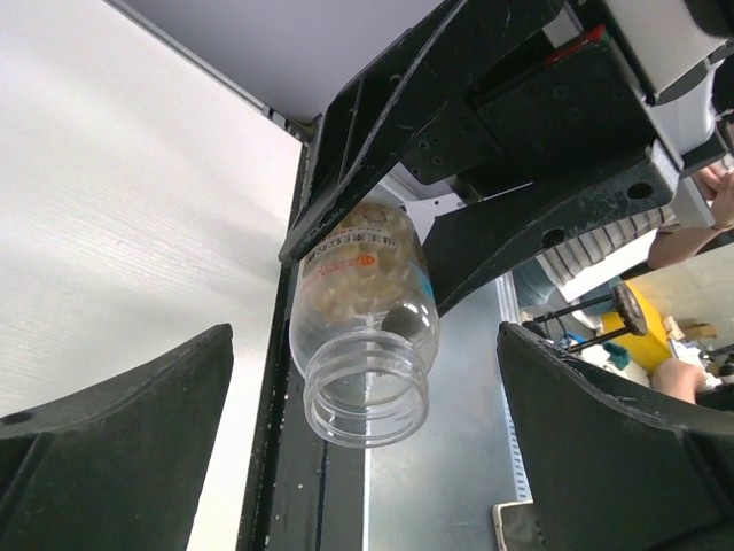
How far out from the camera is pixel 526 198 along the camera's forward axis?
0.180m

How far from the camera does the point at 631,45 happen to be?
136mm

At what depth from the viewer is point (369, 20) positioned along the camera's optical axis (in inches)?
23.84

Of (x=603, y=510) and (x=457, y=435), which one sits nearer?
(x=603, y=510)

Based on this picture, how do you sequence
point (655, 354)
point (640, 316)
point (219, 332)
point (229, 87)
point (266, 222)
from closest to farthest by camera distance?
point (219, 332) → point (266, 222) → point (229, 87) → point (640, 316) → point (655, 354)

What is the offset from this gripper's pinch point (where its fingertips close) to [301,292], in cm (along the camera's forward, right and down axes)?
(0.4, -2.2, -1.3)

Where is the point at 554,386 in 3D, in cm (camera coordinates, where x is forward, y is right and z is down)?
(10.1, 4.2, 2.4)

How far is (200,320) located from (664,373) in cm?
95.2

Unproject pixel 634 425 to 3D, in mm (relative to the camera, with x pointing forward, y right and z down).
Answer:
(70, 42, 23)

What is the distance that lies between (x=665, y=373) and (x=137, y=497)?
3.605ft

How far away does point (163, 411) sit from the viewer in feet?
0.321

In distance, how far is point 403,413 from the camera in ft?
0.447

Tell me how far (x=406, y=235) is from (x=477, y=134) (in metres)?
0.050

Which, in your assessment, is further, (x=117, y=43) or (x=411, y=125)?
(x=117, y=43)

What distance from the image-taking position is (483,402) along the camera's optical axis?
0.761 metres

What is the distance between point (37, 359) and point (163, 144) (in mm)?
267

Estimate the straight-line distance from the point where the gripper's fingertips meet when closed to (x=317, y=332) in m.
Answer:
0.018

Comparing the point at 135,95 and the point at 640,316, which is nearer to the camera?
the point at 135,95

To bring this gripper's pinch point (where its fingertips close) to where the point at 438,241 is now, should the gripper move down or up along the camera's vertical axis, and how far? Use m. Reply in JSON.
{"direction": "up", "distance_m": 0.035}

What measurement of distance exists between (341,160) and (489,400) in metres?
0.681

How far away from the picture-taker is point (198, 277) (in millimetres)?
467

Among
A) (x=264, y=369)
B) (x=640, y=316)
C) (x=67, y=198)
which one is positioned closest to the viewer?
(x=67, y=198)

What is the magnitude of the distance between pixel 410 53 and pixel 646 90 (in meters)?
0.079

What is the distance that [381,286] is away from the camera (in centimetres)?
14.4

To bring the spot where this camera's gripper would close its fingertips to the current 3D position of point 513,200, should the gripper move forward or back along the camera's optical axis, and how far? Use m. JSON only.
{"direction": "forward", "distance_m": 0.037}

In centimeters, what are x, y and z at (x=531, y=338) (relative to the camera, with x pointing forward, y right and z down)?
(12.3, 4.4, 1.6)

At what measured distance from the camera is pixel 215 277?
1.583ft
